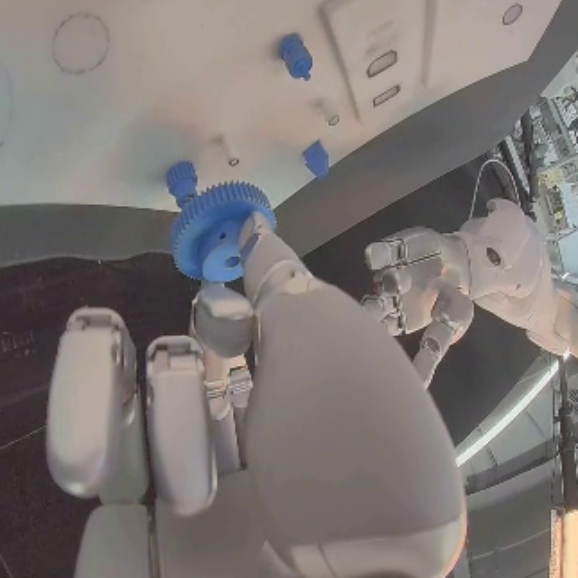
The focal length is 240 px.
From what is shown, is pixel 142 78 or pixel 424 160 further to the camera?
pixel 424 160

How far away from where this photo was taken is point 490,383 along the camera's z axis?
104.4cm

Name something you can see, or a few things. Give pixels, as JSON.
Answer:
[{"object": "blue gear", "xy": [223, 232]}, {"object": "task board", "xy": [56, 0]}]

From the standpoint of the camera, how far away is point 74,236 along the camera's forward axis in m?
0.144

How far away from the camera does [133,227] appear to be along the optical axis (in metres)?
0.187

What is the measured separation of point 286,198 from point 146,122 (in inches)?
8.35

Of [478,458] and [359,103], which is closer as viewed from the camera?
[359,103]

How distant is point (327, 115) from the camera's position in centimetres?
16.6

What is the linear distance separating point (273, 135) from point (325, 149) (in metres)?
0.076

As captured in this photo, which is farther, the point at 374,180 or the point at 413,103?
the point at 374,180

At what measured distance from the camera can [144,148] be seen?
123 mm

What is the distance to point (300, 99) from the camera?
15.6 cm

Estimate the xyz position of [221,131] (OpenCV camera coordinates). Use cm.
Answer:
(-4.5, -8.7, 15.0)

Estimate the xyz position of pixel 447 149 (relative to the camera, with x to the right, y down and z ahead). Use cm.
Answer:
(29.3, -21.4, 37.4)

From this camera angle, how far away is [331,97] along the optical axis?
0.166 m

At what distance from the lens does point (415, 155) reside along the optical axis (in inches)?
13.60

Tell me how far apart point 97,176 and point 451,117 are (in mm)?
381

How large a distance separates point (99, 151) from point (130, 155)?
2.0 cm
